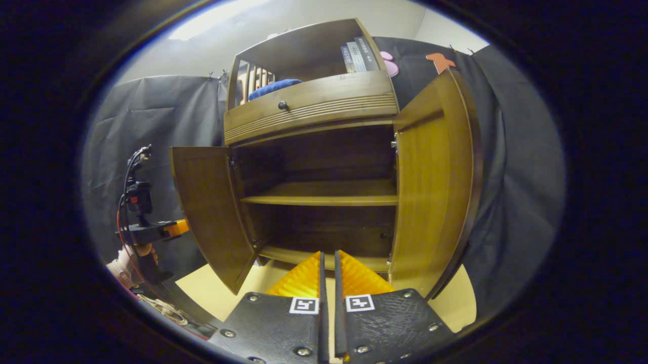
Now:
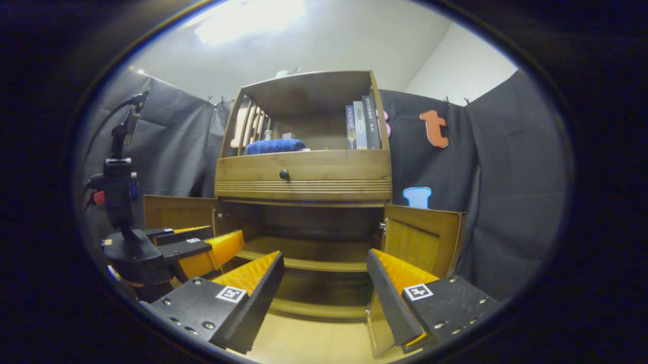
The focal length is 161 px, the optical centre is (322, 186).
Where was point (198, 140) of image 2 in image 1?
[209, 109]
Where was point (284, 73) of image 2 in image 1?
[274, 34]
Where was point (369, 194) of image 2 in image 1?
[372, 110]
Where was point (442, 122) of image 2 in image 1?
[451, 63]
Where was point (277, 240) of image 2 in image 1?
[297, 184]
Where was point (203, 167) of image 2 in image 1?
[218, 130]
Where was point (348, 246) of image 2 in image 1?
[368, 183]
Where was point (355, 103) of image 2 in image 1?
[349, 43]
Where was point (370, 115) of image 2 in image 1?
[365, 50]
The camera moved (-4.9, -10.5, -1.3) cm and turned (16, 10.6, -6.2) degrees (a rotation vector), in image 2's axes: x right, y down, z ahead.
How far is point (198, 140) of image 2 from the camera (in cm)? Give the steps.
Match in image 1: (209, 109)
Lens distortion: too large to triangulate
Estimated depth: about 74.1 cm
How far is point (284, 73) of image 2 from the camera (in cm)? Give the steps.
Match in image 1: (274, 34)
Lens distortion: too large to triangulate
Estimated depth: about 58.4 cm
